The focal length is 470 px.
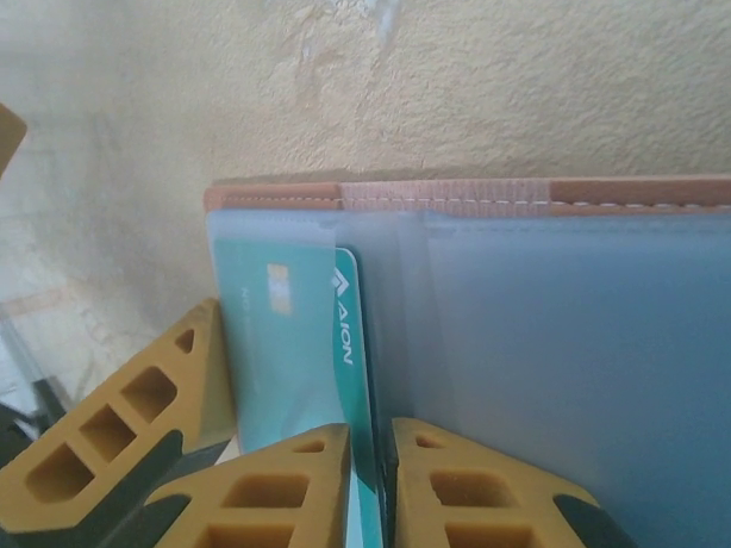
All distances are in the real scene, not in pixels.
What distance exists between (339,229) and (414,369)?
30 millimetres

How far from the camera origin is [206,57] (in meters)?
0.12

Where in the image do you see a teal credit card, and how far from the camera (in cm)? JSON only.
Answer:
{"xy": [348, 347], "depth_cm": 9.3}

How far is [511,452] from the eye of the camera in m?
0.08

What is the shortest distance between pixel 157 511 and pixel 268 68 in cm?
8.9

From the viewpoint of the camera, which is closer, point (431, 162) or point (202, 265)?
point (431, 162)

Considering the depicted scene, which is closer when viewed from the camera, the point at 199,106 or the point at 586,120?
the point at 586,120

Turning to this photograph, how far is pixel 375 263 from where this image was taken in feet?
0.29

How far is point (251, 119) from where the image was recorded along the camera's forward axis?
114 millimetres

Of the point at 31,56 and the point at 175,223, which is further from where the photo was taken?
the point at 31,56

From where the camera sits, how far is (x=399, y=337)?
8.9 centimetres

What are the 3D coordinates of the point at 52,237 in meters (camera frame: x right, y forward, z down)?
(-0.190, 0.284, -0.022)

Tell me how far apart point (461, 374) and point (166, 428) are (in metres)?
0.07

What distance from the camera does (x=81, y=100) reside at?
0.633 feet

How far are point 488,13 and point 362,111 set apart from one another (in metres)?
0.03

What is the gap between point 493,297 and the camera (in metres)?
0.07

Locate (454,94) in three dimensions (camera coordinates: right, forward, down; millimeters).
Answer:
(14, 74, -29)

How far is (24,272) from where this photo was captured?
14.94 inches
